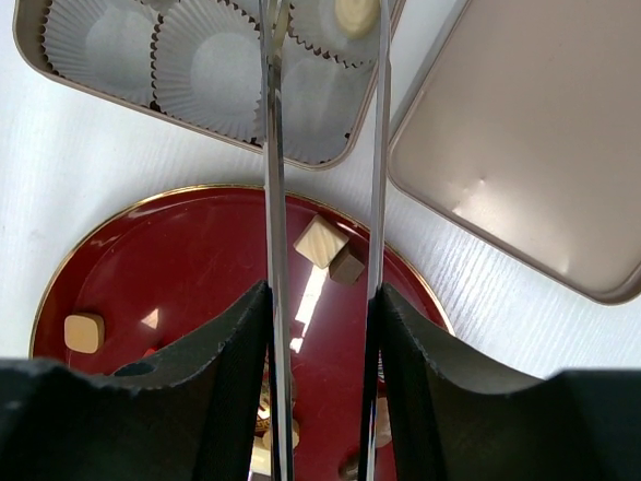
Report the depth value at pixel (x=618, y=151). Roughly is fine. Somewhere near 26 cm.
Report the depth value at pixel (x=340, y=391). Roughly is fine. Somewhere near 31 cm.
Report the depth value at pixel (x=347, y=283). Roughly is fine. Somewhere near 27 cm.
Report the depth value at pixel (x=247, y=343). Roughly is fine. Somewhere near 10 cm.
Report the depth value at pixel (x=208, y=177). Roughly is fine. Somewhere near 29 cm.
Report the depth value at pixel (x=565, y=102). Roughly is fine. Somewhere near 25 cm.
